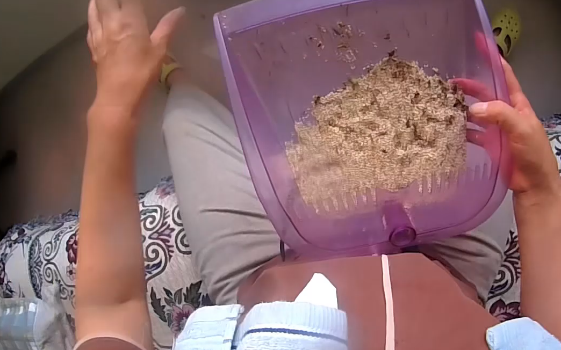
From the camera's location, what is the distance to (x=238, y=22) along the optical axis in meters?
0.30

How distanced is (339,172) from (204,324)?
0.673ft

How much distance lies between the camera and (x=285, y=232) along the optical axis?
0.30m

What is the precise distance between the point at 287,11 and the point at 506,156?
0.24 metres

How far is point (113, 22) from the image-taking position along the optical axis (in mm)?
243

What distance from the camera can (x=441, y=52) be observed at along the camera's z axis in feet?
0.95

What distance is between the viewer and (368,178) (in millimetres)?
334

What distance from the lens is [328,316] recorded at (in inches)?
6.86

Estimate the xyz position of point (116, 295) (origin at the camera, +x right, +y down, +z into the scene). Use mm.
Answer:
(-154, 105, 262)

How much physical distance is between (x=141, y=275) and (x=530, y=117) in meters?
0.39

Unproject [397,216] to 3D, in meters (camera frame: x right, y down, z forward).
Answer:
(0.120, 0.041, 0.323)

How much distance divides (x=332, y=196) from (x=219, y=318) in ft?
0.57

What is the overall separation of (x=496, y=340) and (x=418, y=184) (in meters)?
0.19

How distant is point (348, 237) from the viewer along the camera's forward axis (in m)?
0.32

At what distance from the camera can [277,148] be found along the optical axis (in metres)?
0.35

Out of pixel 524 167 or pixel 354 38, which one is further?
pixel 354 38

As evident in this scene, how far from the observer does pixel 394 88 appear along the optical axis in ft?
1.02

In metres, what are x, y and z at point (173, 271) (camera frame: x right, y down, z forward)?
(-0.194, 0.167, 0.550)

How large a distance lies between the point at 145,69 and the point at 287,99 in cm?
14.6
